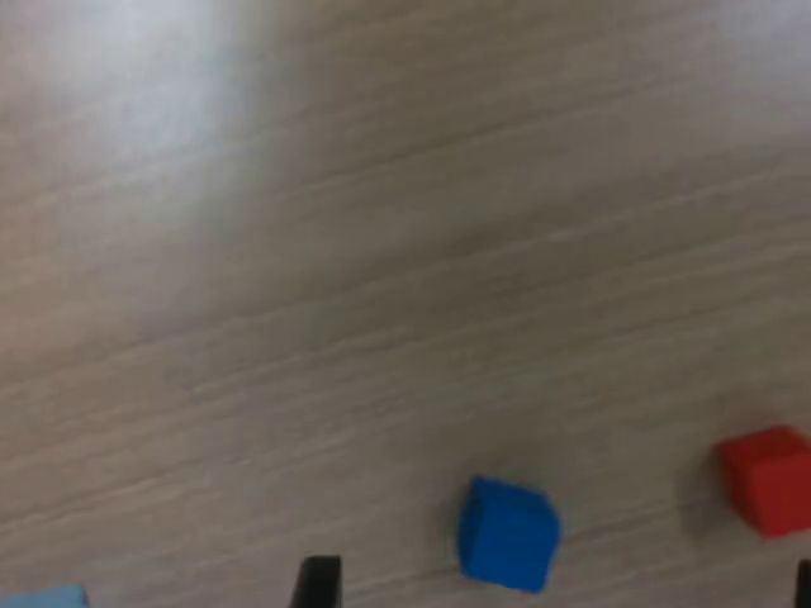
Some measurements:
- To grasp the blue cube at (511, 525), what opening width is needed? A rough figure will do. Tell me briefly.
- The blue cube at (511, 525) is roughly 33 mm across.
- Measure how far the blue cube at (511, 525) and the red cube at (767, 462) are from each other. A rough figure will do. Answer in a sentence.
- The segment joining the blue cube at (511, 525) and the red cube at (767, 462) has a length of 82 mm.
